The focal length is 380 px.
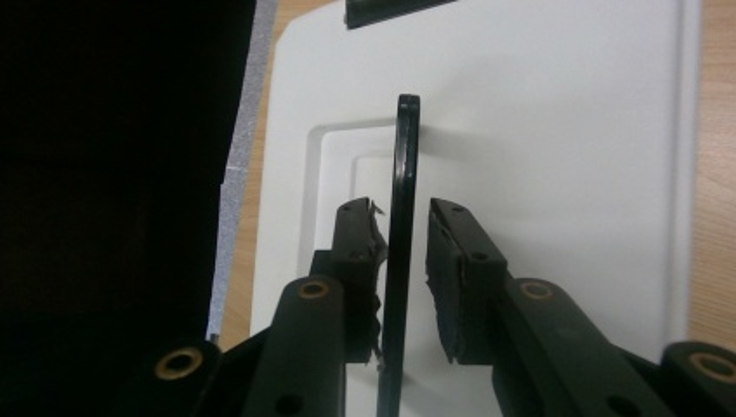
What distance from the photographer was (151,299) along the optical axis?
102.0cm

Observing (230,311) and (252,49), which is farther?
(252,49)

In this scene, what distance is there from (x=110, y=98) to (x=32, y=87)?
0.425ft

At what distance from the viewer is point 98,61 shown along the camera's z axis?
31.08 inches

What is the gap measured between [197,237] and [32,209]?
1.210 feet

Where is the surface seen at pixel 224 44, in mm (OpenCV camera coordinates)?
(-360, -420, 954)

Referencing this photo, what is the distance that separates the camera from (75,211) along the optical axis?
2.809 feet

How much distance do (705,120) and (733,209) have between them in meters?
0.050

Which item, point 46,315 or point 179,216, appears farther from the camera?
point 179,216

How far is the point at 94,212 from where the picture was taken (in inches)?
34.86

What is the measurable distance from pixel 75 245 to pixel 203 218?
0.993 ft

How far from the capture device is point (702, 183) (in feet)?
0.677

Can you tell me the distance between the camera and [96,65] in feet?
2.594

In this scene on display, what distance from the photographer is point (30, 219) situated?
0.801 m

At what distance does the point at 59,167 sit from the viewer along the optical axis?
813 millimetres

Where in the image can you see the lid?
(537,131)

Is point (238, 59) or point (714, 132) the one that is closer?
point (714, 132)

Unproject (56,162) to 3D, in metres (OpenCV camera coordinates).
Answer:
(-0.668, -0.101, 0.804)
